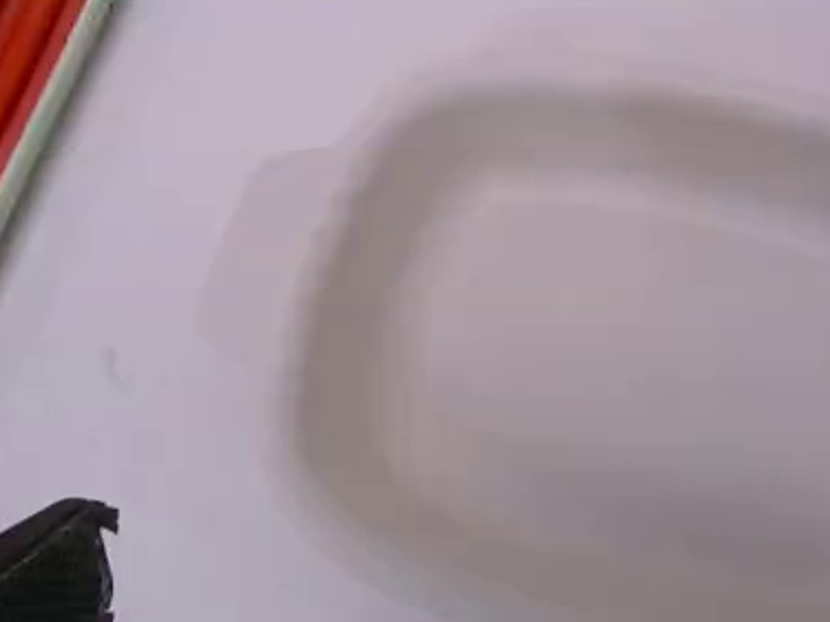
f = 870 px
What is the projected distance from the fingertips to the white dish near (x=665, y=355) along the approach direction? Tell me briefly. 13.7 centimetres.
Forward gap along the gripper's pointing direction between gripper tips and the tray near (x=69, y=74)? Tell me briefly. 22.3 centimetres forward.
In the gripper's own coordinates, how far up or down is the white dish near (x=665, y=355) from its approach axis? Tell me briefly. You'd move 6.8 centimetres down.
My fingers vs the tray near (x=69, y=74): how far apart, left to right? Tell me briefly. Should be 16.0 centimetres to the left.
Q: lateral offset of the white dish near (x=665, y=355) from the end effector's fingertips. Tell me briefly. Close to 3.9 centimetres to the right.
